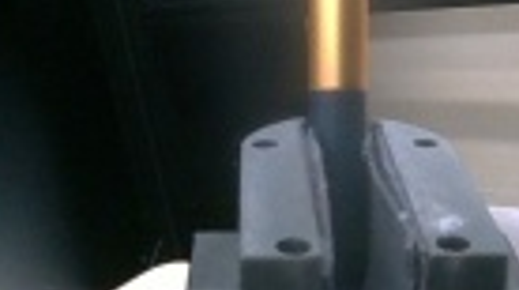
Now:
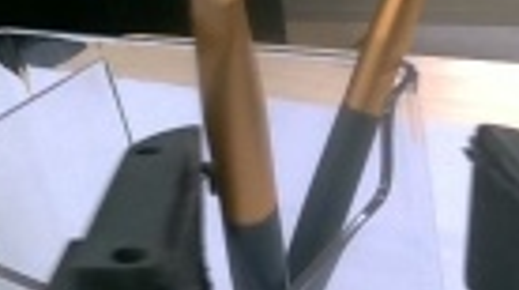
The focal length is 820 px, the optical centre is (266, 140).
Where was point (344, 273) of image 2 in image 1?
out of view
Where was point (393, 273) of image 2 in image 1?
out of view
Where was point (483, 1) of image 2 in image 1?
out of view
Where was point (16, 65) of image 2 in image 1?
out of view
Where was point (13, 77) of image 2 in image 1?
out of view
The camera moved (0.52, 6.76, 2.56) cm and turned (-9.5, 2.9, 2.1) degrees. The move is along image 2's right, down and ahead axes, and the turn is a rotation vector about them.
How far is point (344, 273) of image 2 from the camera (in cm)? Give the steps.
In image 1: out of view, so can't triangulate
Estimated depth ≈ 12.9 cm
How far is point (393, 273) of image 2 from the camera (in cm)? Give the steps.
In image 1: out of view, so can't triangulate
Estimated depth ≈ 14.1 cm
